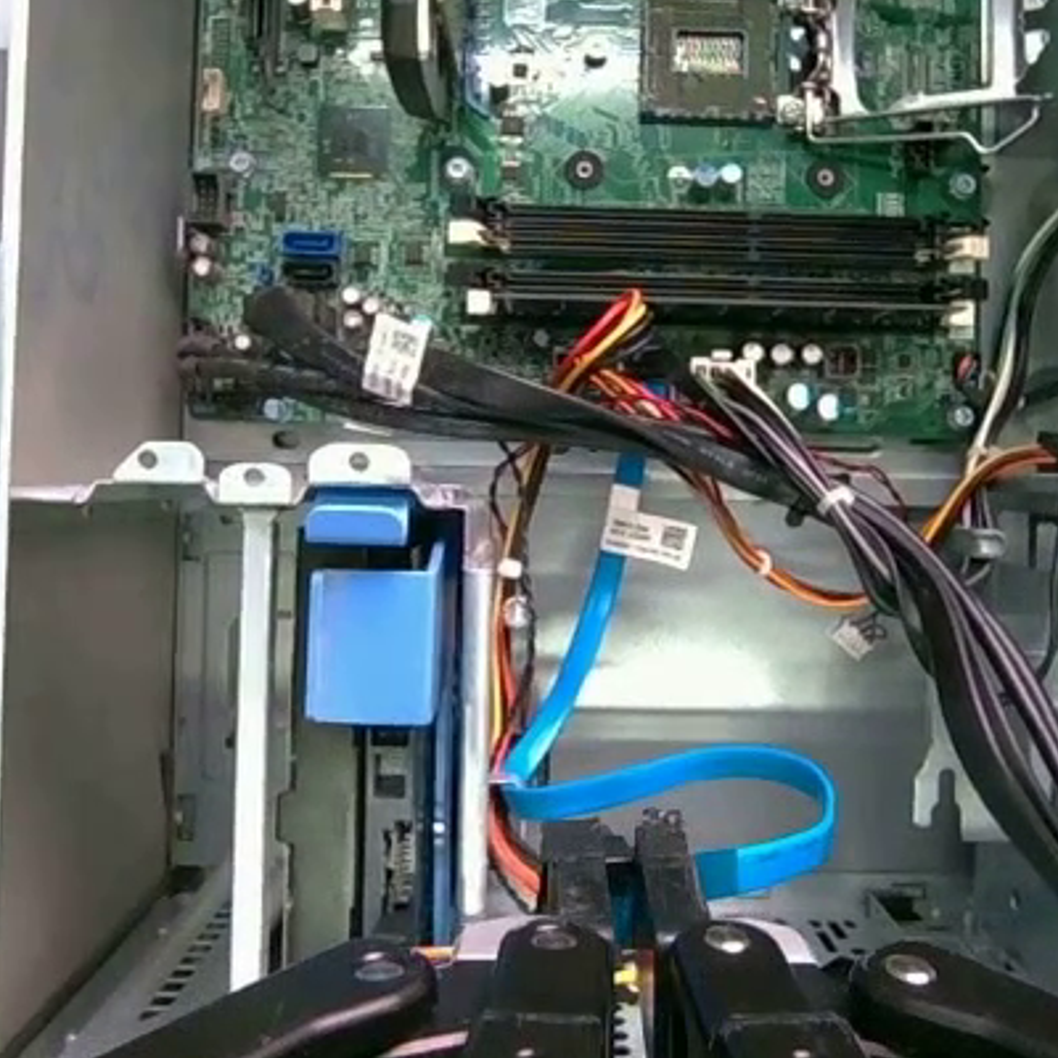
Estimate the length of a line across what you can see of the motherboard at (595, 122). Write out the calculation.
Actual span ≈ 23.1 cm
Opposite edges: (197, 120), (954, 125)
Span in pixels = √((954 − 197)² + (125 − 120)²) = 757 px
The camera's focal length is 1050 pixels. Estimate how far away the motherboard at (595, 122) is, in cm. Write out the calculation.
Depth = focal length × actual span ÷ span in pixels = 1050 × 23.1 ÷ 757 = 32.0 cm
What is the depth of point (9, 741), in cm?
21.6
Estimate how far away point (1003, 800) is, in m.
0.213
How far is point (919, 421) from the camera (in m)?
0.324
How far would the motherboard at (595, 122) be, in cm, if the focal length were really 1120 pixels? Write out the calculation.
Depth = focal length × actual span ÷ span in pixels = 1120 × 23.1 ÷ 757 = 34.2 cm
